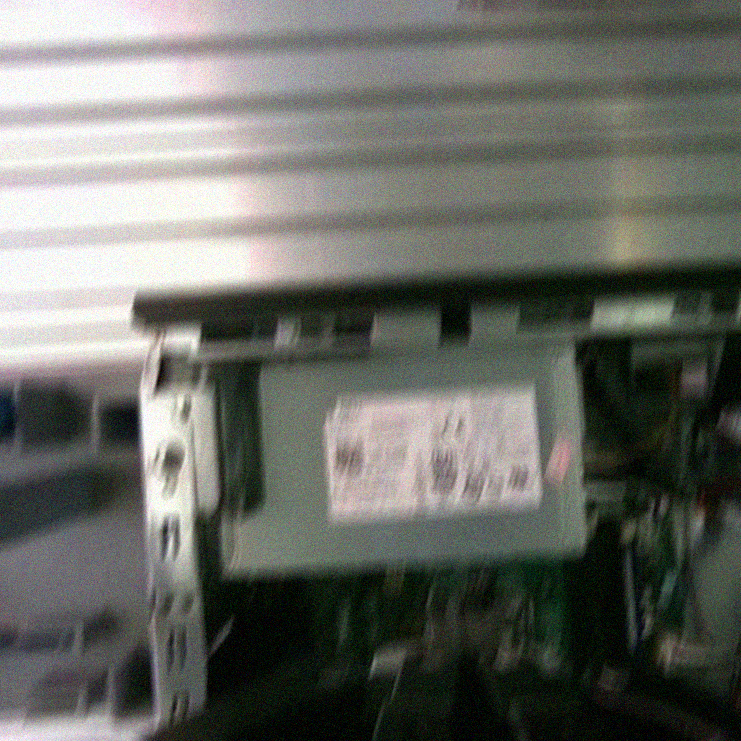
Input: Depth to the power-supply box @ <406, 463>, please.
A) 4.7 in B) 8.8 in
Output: B
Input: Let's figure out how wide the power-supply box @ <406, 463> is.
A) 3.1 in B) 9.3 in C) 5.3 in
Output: A
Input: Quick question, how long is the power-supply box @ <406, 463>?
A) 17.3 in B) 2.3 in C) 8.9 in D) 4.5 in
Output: D
